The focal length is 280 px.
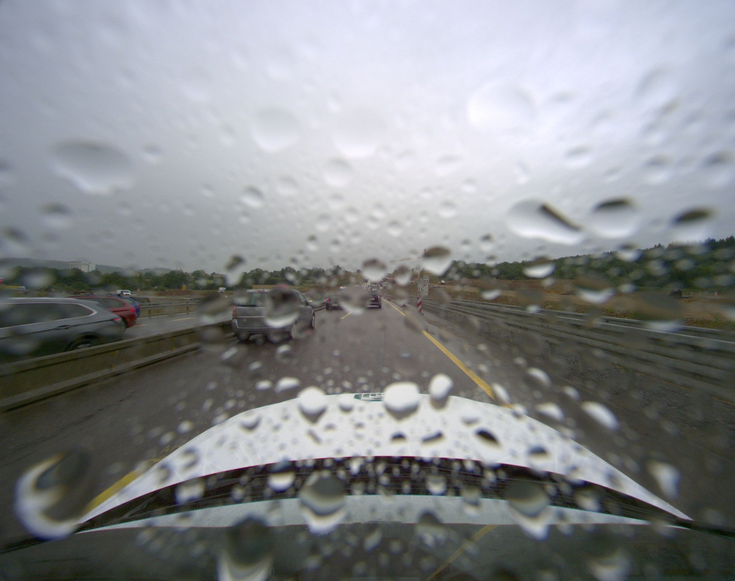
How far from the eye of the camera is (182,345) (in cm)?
685

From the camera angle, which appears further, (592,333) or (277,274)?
(277,274)

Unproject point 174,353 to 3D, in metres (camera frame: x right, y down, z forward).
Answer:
(-4.70, 1.50, 6.53)

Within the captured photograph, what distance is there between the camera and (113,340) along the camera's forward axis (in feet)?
19.5

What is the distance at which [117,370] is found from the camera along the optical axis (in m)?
5.04

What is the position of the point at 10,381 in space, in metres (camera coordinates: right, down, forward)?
(-4.72, 1.19, 3.59)

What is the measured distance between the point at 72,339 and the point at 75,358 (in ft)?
3.78

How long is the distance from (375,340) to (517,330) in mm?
4040

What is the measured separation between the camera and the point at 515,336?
9.48m

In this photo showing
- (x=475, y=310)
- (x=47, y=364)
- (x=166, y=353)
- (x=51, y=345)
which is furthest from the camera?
(x=475, y=310)

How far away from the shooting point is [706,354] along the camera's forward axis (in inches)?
124

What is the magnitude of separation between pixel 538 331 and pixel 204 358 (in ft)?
28.4

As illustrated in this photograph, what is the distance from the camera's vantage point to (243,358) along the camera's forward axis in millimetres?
7203

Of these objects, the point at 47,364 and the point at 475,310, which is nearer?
the point at 47,364

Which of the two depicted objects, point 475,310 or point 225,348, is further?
point 475,310

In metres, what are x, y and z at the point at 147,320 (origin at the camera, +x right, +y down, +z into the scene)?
(-4.47, 0.61, 5.45)

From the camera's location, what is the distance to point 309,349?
24.6 feet

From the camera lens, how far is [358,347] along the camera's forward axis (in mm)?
7279

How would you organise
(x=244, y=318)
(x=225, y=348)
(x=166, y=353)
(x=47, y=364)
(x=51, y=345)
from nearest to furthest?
(x=47, y=364) < (x=51, y=345) < (x=166, y=353) < (x=225, y=348) < (x=244, y=318)

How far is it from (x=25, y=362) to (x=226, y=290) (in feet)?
13.0

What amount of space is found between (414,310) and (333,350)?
38.1 ft

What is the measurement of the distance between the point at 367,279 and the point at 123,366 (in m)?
19.7

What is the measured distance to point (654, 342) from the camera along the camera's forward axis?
3.80 meters
